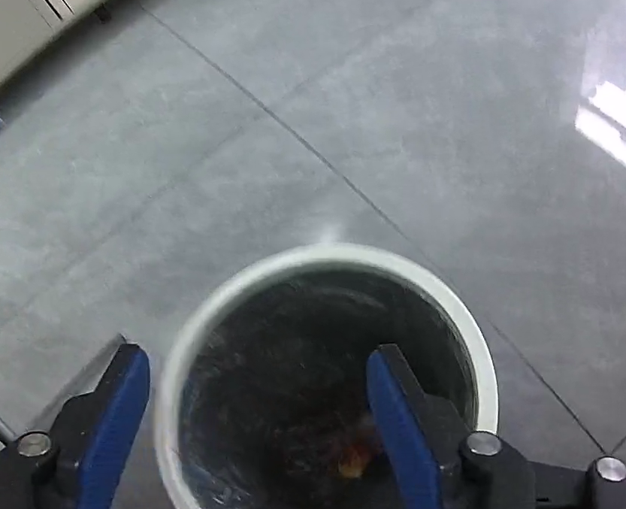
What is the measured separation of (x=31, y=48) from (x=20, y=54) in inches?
1.69

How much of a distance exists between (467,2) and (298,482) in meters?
0.964

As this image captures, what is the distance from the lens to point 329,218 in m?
0.713

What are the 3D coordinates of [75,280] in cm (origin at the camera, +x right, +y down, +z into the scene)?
(-45.8, 5.5, 81.4)

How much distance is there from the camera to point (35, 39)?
118.1 centimetres

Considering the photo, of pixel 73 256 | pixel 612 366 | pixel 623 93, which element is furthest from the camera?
pixel 73 256

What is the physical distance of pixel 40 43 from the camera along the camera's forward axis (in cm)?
120.3

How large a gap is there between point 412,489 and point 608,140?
752mm

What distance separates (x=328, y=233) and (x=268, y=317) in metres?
0.319

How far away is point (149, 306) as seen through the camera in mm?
731

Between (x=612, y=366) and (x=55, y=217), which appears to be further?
(x=55, y=217)

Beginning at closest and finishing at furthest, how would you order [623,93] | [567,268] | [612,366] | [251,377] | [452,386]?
[452,386], [251,377], [612,366], [567,268], [623,93]

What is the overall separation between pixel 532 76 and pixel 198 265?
68.1 centimetres

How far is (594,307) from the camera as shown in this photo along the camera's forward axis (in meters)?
0.527

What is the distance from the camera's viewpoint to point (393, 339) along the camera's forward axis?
42.2cm

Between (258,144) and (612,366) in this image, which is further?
(258,144)

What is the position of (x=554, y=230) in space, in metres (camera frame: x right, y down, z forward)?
(0.345, -0.031, 0.593)

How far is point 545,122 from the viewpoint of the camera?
67.9 cm

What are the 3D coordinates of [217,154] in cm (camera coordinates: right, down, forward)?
(-18.0, -19.1, 85.6)

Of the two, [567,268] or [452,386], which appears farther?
[567,268]

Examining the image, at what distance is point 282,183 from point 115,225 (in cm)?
35.0

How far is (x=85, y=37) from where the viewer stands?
1.357 meters

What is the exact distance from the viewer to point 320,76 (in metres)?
0.879
